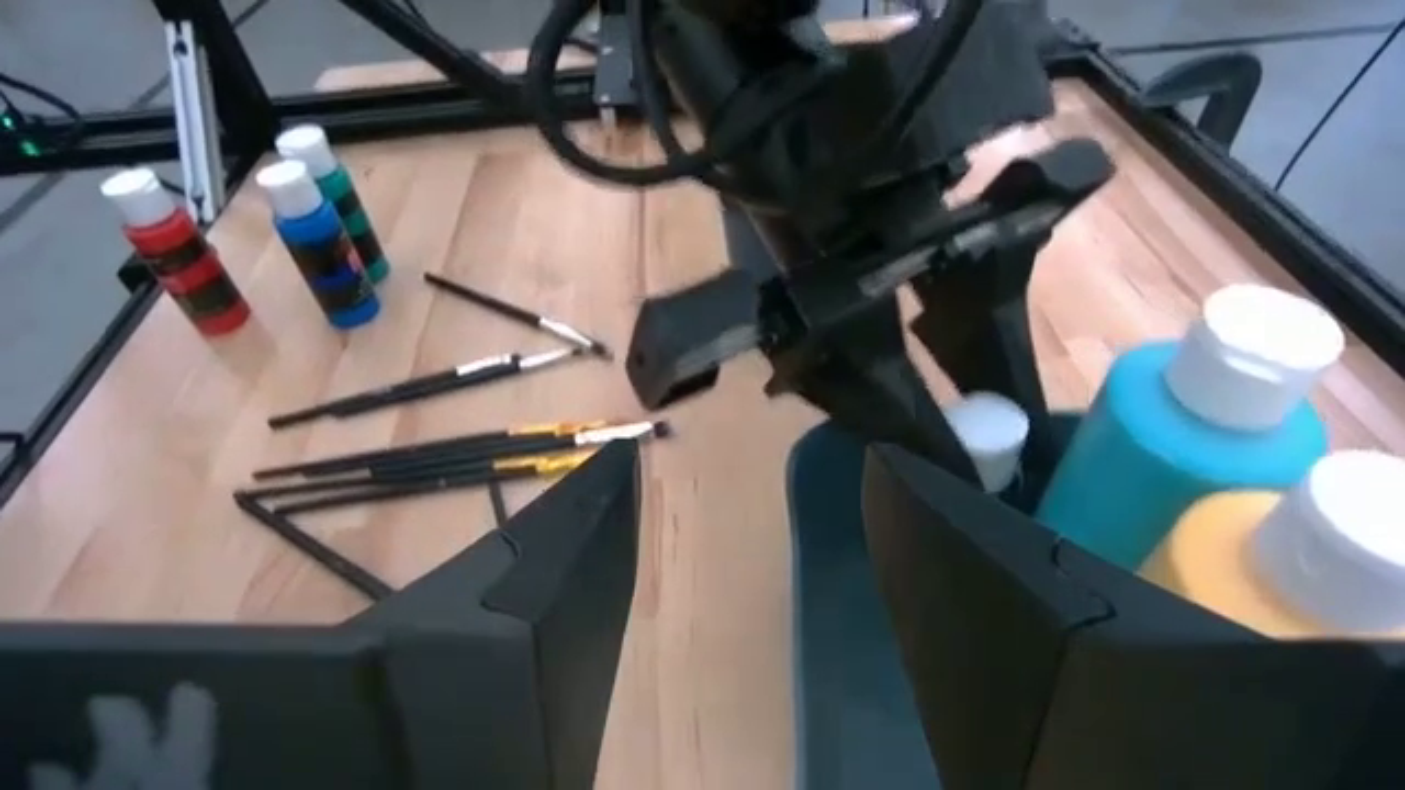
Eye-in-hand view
Question: I'd like to know the width of the red bottle at (163, 233). Tell me briefly.
Answer: Maybe 1.3 inches.

Question: Say how far the red bottle at (163, 233) is from the small blue bottle at (304, 216). Answer in a sentence.
Answer: They're about 3.3 inches apart.

Question: Find the depth of the teal bottle at (304, 145). Tell me briefly.
Answer: Approximately 15.9 inches.

